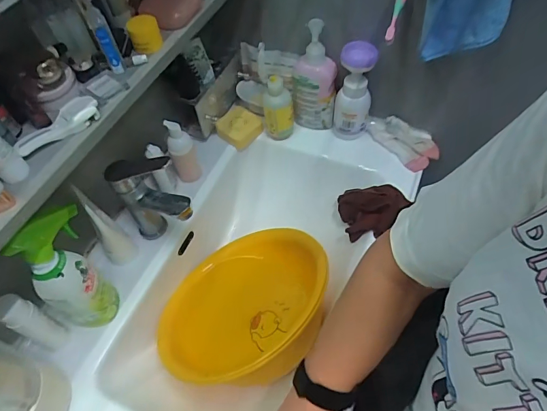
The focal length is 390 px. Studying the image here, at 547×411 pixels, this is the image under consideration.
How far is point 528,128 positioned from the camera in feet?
0.851

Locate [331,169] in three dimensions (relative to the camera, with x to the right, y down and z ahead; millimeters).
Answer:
(125, -78, 839)

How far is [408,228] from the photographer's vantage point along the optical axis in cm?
36.3

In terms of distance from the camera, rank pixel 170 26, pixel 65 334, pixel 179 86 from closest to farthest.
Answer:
pixel 170 26 → pixel 65 334 → pixel 179 86

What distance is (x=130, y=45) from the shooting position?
516mm

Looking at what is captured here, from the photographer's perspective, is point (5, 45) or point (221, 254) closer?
point (5, 45)

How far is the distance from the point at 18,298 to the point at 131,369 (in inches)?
8.50

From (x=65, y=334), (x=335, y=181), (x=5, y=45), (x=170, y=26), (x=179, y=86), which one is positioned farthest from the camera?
(x=335, y=181)

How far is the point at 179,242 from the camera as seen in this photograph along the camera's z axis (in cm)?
74.8

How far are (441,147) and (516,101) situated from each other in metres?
0.171

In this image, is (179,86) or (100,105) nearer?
(100,105)

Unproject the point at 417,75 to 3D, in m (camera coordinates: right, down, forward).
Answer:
(0.274, -0.248, 0.746)

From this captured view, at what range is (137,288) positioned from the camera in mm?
707

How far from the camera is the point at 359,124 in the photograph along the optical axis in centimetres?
80.3

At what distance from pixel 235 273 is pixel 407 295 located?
0.447m

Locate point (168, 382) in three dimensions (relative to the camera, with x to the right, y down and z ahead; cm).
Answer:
(-17.8, 30.1, 66.4)

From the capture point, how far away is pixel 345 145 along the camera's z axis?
0.838m

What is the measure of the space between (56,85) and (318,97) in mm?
486

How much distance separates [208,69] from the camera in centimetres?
79.5

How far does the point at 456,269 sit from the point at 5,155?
0.432 metres

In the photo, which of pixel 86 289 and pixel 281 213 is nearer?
pixel 86 289

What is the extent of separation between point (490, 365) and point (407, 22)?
57.6cm

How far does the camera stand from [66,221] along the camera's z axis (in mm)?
517
